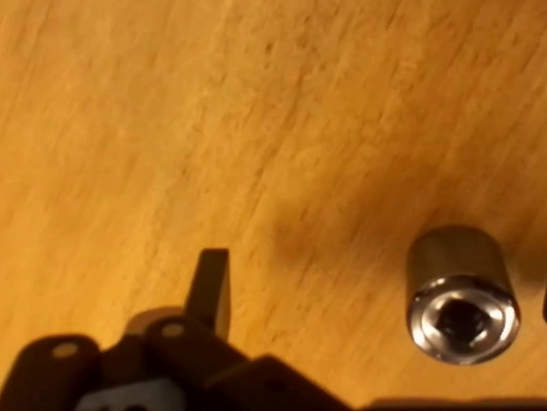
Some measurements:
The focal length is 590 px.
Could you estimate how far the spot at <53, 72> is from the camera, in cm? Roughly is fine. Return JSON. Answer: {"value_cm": 17}
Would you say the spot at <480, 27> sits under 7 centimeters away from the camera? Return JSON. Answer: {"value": false}
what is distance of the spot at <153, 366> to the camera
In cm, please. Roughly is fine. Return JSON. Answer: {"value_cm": 11}
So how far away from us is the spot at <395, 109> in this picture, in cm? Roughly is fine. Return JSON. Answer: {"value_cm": 16}
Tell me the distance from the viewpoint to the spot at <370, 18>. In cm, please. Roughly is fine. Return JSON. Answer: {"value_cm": 15}
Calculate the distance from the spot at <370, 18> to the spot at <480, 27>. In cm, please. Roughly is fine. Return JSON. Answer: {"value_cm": 3}
